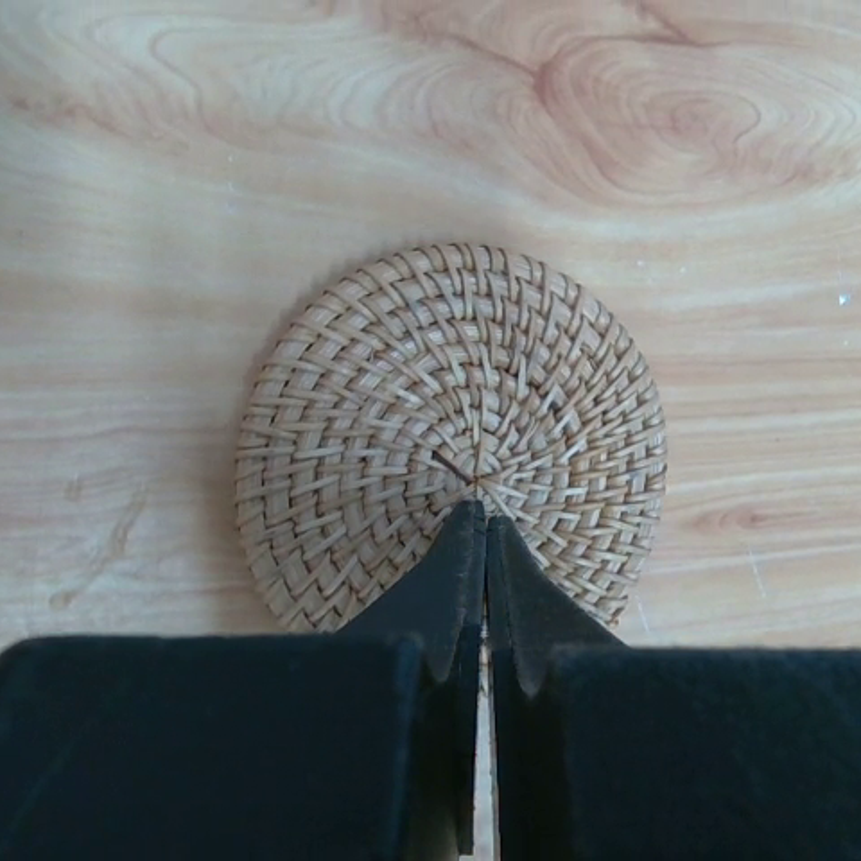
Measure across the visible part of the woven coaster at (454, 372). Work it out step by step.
True size: about 9.5 cm
Edge pixels: (239, 443), (662, 429)
Apparent size = sqrt((662 - 239)^2 + (443 - 429)^2) = 423 px
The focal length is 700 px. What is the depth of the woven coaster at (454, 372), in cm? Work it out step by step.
Depth = focal length * true size / apparent size = 700 * 9.5 / 423 = 15.7 cm
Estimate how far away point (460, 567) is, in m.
0.106
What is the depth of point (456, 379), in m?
0.148
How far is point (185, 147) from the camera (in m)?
0.136
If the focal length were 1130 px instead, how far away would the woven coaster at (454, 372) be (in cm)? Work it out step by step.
Depth = focal length * true size / apparent size = 1130 * 9.5 / 423 = 25.4 cm
